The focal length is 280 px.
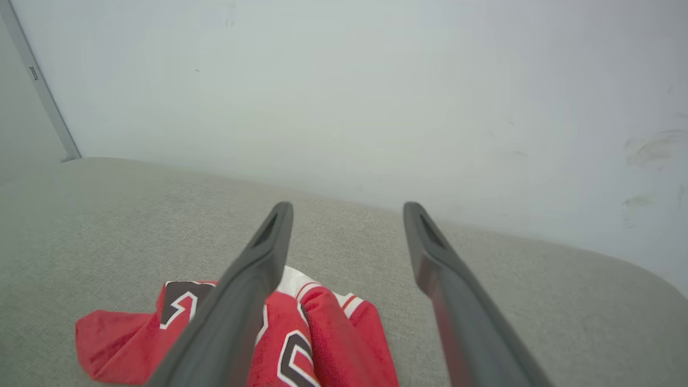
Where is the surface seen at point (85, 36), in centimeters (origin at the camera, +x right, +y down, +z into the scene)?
(-63.4, -38.7, 65.5)

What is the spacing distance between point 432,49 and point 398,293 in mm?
375

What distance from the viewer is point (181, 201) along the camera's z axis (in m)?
0.436

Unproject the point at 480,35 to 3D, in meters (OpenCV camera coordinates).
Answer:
(0.204, -0.236, 0.409)

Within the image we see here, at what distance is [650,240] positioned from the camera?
0.462m

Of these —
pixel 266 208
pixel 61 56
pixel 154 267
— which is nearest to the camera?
pixel 154 267

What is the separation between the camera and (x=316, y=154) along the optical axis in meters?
0.603

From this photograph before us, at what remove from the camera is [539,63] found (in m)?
0.402

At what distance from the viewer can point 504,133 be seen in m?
0.464

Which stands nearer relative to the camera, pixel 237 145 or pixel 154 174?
pixel 154 174

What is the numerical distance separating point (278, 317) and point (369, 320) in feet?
0.338

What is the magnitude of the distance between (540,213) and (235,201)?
54.0cm

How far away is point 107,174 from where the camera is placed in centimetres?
52.3

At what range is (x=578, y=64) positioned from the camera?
38.6 centimetres

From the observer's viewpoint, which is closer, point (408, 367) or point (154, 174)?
point (408, 367)

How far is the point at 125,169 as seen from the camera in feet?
1.791

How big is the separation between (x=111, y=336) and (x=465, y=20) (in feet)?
1.831

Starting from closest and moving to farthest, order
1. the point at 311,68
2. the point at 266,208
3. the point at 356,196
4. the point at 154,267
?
the point at 154,267
the point at 266,208
the point at 311,68
the point at 356,196

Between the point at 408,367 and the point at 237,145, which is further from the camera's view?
the point at 237,145

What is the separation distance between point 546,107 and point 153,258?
0.588 meters

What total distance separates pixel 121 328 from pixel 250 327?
241 millimetres

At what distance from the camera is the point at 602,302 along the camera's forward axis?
291 millimetres

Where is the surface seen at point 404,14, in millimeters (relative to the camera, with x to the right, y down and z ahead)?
(94, -278, 429)
